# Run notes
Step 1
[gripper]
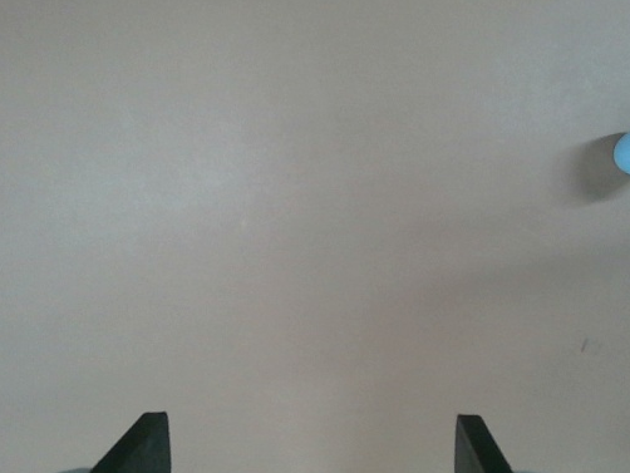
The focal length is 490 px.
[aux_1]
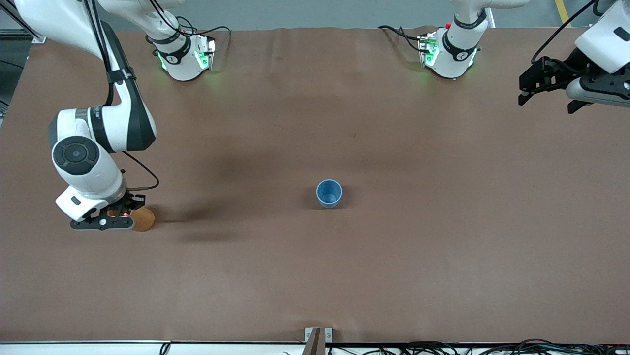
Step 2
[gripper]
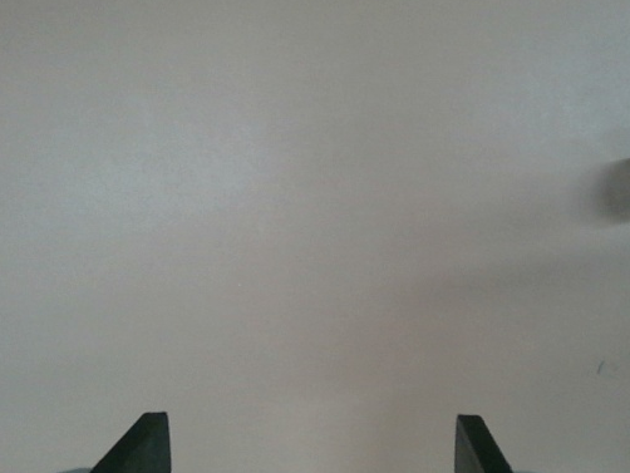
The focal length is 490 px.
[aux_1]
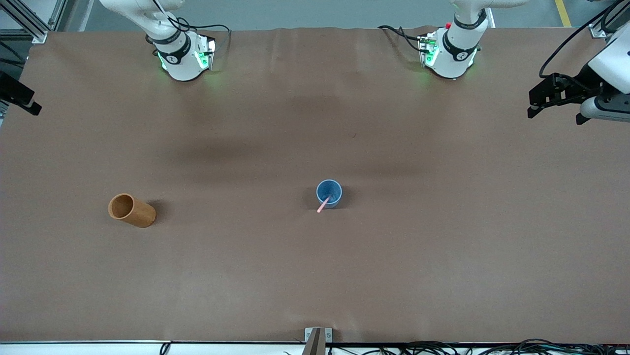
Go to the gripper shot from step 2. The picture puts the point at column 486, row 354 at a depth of 636 millimetres.
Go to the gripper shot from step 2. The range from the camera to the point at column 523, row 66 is 594 millimetres.
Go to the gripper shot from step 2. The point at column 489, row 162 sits 609 millimetres from the camera.
